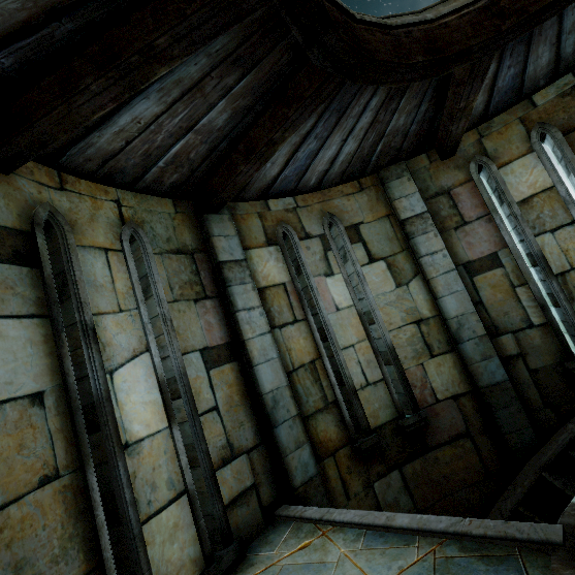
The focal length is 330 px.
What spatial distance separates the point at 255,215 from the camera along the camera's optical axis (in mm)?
5306

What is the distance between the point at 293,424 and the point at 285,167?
351 centimetres

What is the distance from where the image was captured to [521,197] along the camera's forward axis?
5463mm

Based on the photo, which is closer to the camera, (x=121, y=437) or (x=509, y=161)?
(x=121, y=437)

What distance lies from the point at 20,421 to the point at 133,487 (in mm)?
1095

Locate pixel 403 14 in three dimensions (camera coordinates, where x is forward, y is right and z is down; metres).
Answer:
(3.34, 1.17, -2.77)

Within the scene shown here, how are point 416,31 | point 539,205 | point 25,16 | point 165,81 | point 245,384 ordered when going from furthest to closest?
point 539,205, point 245,384, point 416,31, point 165,81, point 25,16

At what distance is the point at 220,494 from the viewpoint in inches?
133

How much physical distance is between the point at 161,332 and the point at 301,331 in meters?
2.15

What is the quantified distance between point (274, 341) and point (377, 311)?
1959 millimetres

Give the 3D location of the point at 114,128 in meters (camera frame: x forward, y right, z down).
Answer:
(2.95, -1.60, -1.47)

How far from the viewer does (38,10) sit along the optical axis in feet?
6.25

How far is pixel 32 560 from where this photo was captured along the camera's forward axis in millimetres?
1919

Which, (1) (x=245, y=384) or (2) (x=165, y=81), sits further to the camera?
(1) (x=245, y=384)

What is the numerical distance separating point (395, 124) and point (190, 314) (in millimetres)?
3834

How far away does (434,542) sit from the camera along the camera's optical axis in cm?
265

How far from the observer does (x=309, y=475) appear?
4.17m

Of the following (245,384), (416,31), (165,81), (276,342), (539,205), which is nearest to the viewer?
(165,81)

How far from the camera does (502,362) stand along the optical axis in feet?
17.8

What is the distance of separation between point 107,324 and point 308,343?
9.31 feet

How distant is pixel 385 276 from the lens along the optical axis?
5.72 metres

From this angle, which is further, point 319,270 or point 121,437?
point 319,270

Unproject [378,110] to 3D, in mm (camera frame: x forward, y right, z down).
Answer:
(4207, 1150, -2254)
